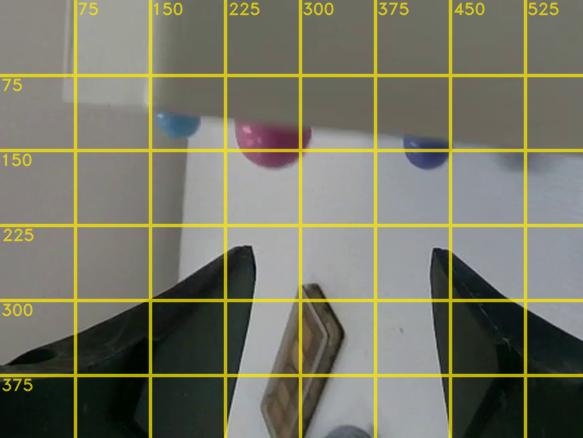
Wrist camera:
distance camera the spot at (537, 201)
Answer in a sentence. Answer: From the lens, the spot at (537, 201) is about 20.4 centimetres away.
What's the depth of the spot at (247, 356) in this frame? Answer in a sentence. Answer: In camera coordinates, the spot at (247, 356) has a depth of 50.0 centimetres.
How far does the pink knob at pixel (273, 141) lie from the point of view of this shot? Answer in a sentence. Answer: The z-distance from the camera to the pink knob at pixel (273, 141) is 13.3 centimetres.
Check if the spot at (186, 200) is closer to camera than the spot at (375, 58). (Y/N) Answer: N
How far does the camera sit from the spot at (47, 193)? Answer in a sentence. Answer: The spot at (47, 193) lies at roughly 73.0 centimetres from the camera.
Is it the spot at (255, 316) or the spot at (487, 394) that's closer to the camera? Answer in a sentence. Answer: Measured from the camera, the closer of the spot at (255, 316) and the spot at (487, 394) is the spot at (487, 394).
